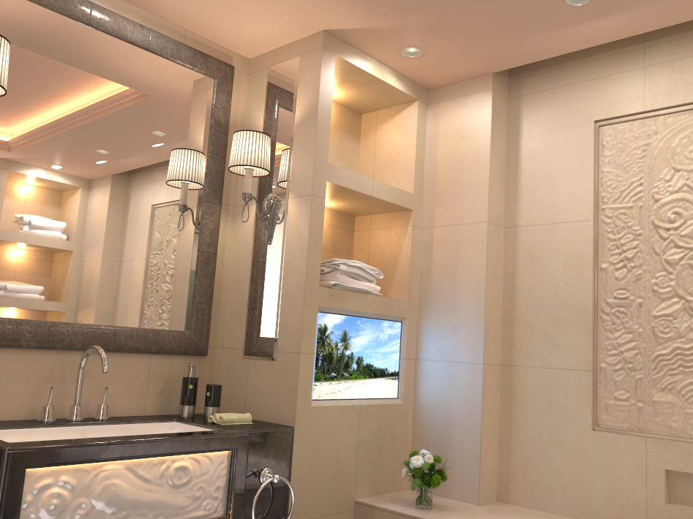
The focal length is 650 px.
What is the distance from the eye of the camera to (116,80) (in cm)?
255

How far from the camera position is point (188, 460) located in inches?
84.2

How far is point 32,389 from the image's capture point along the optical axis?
2.28 metres

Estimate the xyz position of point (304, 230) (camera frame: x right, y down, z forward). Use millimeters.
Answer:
(-170, -118, 2642)

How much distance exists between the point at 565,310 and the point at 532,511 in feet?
2.82

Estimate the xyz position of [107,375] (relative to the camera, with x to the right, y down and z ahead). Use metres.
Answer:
(-0.91, 0.44, 2.49)

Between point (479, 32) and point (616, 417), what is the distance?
5.48 feet

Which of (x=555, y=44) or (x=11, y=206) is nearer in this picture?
(x=11, y=206)

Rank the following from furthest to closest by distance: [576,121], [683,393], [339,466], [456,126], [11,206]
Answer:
1. [456,126]
2. [576,121]
3. [339,466]
4. [683,393]
5. [11,206]

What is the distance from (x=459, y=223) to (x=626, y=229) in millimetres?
735

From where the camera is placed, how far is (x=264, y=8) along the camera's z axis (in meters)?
2.60

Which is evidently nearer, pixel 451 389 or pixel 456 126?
pixel 451 389

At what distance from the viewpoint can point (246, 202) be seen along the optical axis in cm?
269

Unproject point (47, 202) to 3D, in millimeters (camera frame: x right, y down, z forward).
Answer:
(-1068, -205, 2331)

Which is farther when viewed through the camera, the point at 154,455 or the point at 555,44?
the point at 555,44

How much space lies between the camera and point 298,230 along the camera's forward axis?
2670 mm

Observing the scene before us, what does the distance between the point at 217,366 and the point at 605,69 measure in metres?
2.15

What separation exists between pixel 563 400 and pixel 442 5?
169 cm

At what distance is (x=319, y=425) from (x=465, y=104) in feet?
5.43

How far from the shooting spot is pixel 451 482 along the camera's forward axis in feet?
9.44

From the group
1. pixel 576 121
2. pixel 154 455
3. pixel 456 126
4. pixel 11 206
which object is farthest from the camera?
pixel 456 126

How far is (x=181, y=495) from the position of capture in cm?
211

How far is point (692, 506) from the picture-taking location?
2396 mm
